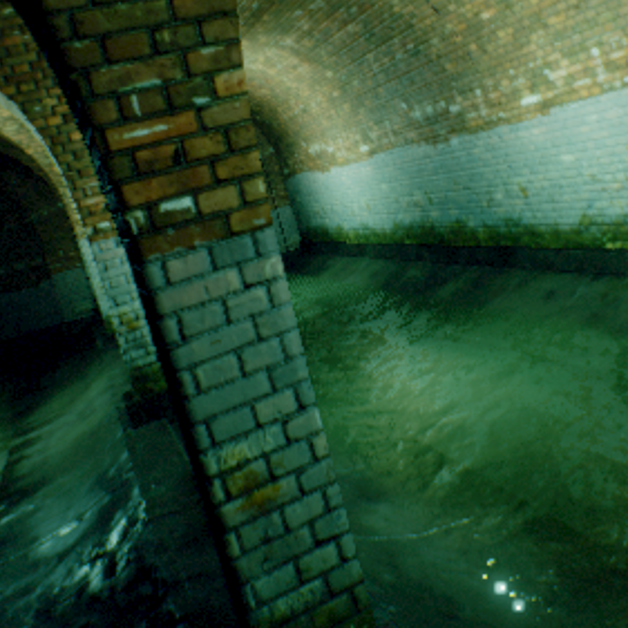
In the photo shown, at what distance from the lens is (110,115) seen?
225 centimetres

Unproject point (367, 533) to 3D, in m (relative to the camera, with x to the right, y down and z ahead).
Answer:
(0.33, 1.21, 4.49)

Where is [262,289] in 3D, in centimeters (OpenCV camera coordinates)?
(-17, -10, 252)

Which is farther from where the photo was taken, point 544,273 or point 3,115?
point 3,115

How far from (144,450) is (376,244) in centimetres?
767

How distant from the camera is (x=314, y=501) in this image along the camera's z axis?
267cm

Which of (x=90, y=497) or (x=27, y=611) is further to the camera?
(x=90, y=497)

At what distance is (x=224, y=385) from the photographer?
8.26ft

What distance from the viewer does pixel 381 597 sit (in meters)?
3.60

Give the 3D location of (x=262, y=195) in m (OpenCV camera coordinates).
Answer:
(-0.17, -0.42, 2.46)

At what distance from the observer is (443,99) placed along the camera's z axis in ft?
31.0

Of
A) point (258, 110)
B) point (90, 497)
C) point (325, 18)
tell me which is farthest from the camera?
point (258, 110)

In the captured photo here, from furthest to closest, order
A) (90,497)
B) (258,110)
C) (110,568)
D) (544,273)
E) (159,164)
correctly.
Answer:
(258,110) > (544,273) > (90,497) > (110,568) > (159,164)

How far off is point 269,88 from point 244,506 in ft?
41.9

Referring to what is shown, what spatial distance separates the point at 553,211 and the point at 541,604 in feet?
18.3

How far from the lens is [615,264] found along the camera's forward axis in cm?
748

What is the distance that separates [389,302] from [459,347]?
273 cm

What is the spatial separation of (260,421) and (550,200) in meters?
6.61

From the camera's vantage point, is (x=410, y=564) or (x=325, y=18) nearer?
(x=410, y=564)

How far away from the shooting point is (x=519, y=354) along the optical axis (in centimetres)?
732

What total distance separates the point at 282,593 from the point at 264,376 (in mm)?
723

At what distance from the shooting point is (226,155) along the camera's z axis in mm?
2400

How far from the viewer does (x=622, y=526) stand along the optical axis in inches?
170
